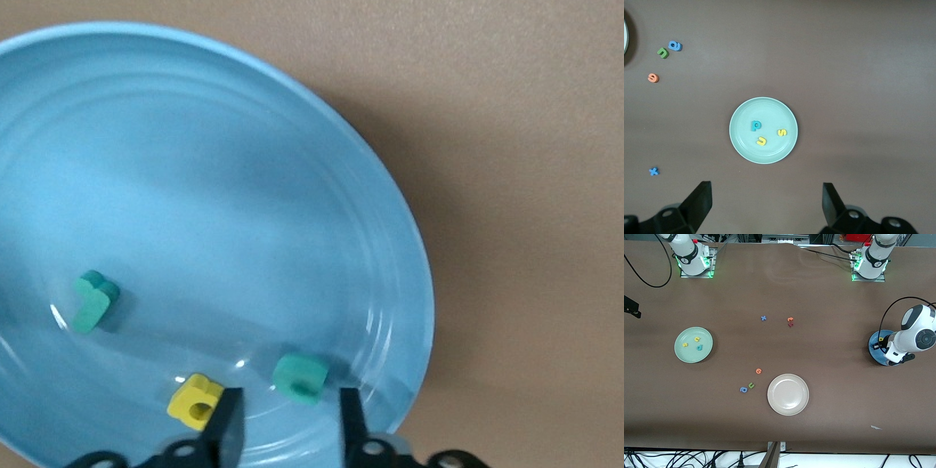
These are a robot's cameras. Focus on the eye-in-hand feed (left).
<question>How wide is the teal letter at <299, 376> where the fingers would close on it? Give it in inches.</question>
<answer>About 0.8 in</answer>
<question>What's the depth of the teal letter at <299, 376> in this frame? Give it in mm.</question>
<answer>About 182 mm</answer>
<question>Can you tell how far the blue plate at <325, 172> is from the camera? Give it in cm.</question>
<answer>About 15.3 cm</answer>
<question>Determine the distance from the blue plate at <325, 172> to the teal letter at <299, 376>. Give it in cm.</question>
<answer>About 8.5 cm</answer>
